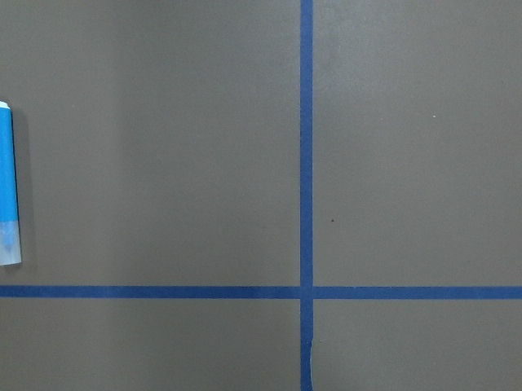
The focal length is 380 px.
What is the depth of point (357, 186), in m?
0.299
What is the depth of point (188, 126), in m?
0.307
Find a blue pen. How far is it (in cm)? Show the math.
Location: (7, 186)
Opposite edges: (10, 109), (10, 265)
Size in the image = 265 - 109 = 156 px
Actual size ~ 12.7 cm
Depth = focal length * actual size / size in the image = 380 * 12.7 / 156 = 30.9 cm
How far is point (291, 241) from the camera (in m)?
0.301
